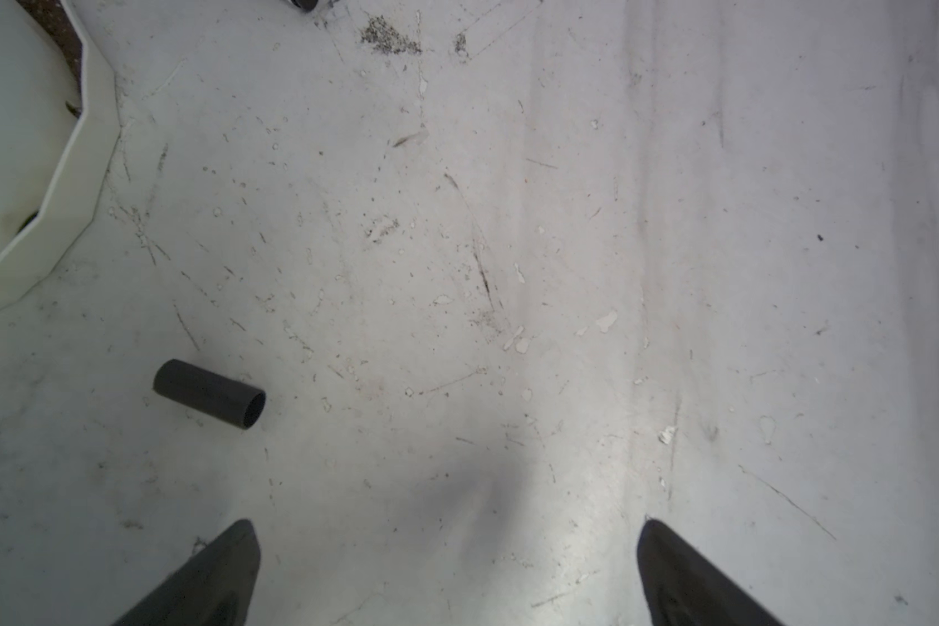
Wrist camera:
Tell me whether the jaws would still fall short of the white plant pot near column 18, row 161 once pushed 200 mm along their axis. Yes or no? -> No
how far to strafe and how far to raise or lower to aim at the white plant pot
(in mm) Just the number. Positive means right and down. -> -142, -78
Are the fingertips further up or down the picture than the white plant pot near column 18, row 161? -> Down
